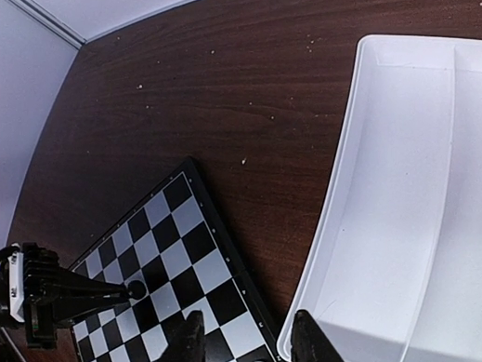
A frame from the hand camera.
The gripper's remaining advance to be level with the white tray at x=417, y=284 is 3.1 inches.
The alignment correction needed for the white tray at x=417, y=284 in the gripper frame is 5.0 inches right and 3.0 inches down.
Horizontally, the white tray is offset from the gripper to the right.
